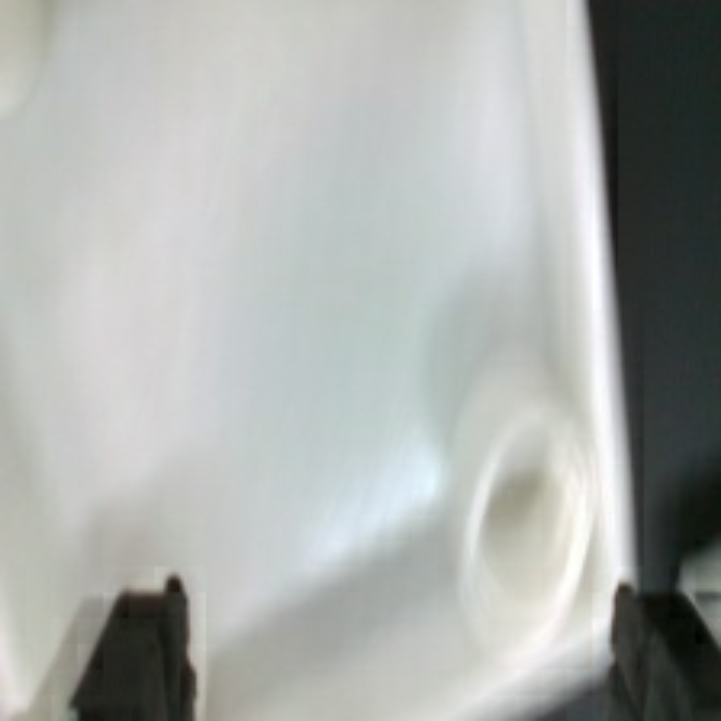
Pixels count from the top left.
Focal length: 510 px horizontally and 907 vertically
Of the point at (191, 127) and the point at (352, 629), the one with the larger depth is the point at (352, 629).
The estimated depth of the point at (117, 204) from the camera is 14 cm.
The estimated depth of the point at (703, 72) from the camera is 15 cm.
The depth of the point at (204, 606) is 16 cm.
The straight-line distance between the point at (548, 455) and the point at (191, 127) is 12 cm.
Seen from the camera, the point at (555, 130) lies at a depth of 15 cm.
